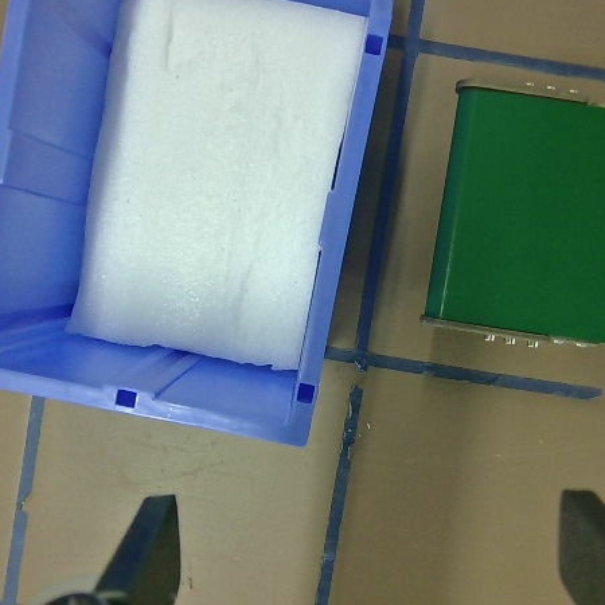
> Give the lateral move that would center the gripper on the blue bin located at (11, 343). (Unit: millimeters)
196 mm to the left
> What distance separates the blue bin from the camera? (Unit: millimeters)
about 374 mm
